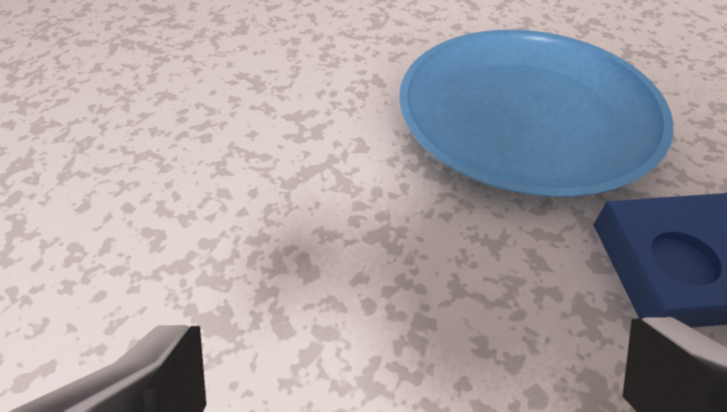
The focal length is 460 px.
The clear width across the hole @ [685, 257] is 2.7 cm.
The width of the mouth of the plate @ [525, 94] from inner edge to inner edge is 14.3 cm.
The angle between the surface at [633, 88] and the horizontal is 39°.
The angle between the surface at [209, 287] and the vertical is 90°.
